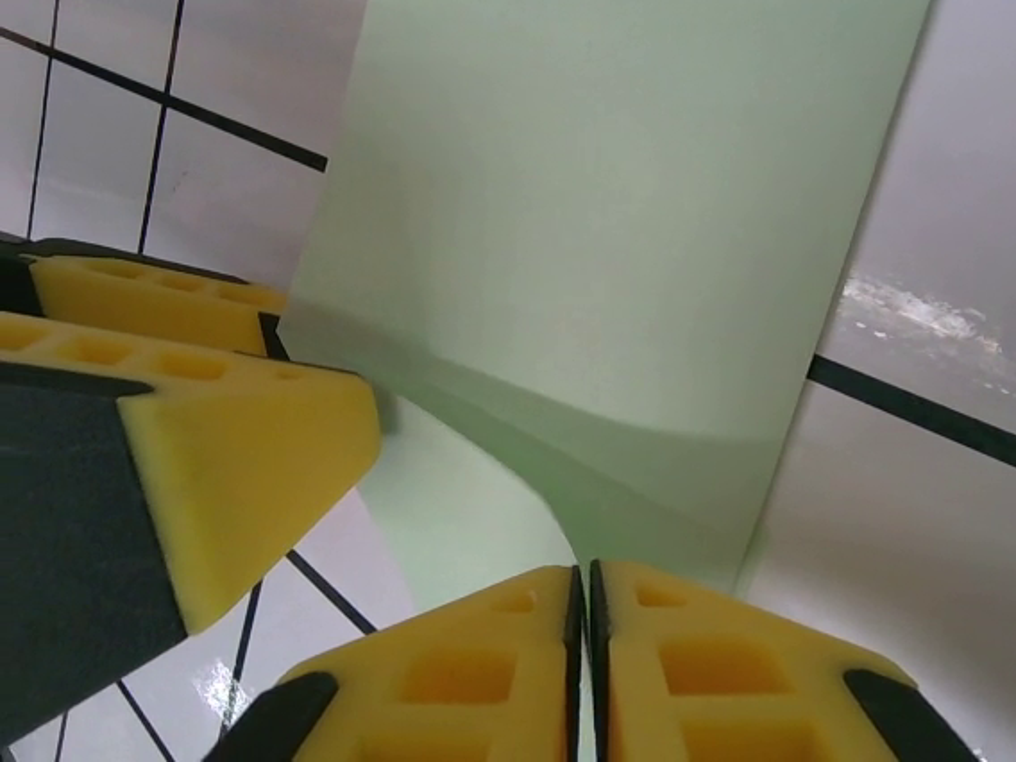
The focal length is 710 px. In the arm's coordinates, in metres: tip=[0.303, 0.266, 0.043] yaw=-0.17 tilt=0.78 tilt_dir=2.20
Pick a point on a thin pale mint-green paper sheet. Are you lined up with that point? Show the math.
Thin pale mint-green paper sheet: at (618, 108)
Where the gripper would land if lowered straight down: (691, 552)
Offset right in the image: about -0.010 m
Offset up in the image: about 0.076 m
Image right, in the arm's axes = (cos(yaw), sin(yaw)) = (cos(-0.17), sin(-0.17)) = (0.986, -0.169)
Image up, in the arm's axes = (-sin(yaw), cos(yaw)) = (0.169, 0.986)
Move = offset right * image right + offset up * image up = -0.010 * (0.986, -0.169) + 0.076 * (0.169, 0.986) = (0.003, 0.077) m
Target = tip + move = (0.303, 0.266) + (0.003, 0.077) = (0.306, 0.343) m
Distance to move = sqrt(0.003^2 + 0.077^2) = 0.077 m
Lined up (within 0.02 m)? 0.077 >= 0.02, so no
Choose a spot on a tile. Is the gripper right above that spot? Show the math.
Tile: at (916, 548)
Where the gripper would land if lowered straight down: (691, 552)
Offset right in the image: about 0.035 m
Offset up in the image: about 0.005 m
Image right, in the arm's axes = (cos(yaw), sin(yaw)) = (cos(-0.17), sin(-0.17)) = (0.986, -0.169)
Image up, in the arm's axes = (-sin(yaw), cos(yaw)) = (0.169, 0.986)
Move = offset right * image right + offset up * image up = 0.035 * (0.986, -0.169) + 0.005 * (0.169, 0.986) = (0.035, -0.001) m
Target = tip + move = (0.303, 0.266) + (0.035, -0.001) = (0.338, 0.265) m
Distance to move = sqrt(0.035^2 + (-0.001)^2) = 0.035 m
Lined up (within 0.02 m)? 0.035 >= 0.02, so no
